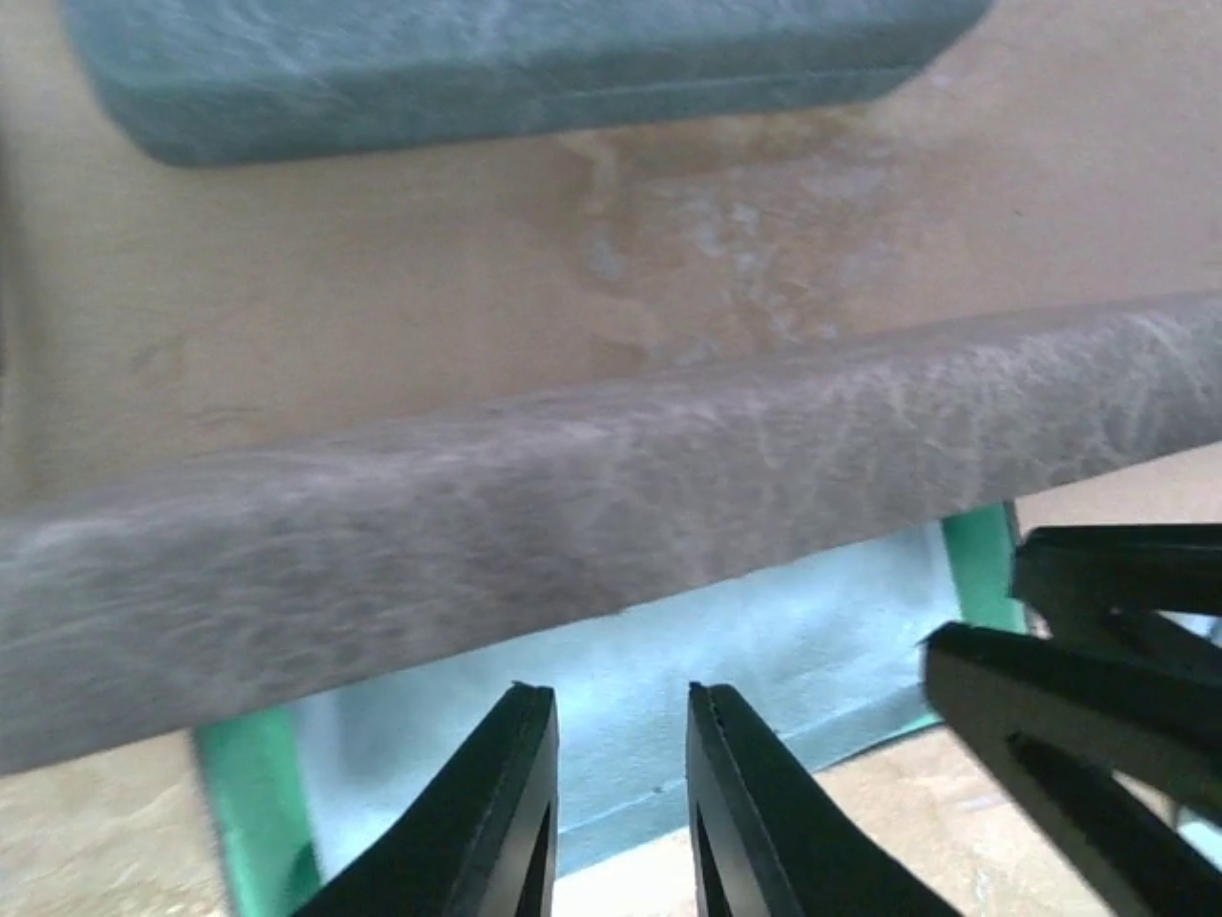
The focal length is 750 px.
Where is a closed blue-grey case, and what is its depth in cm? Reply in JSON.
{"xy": [518, 65], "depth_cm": 11.7}
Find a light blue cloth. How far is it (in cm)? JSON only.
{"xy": [726, 640], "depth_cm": 15.4}
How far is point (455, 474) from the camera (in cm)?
6.0
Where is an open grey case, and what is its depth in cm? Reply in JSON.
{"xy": [575, 505], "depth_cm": 6.3}
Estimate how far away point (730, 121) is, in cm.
16.2
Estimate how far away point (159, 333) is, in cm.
12.9
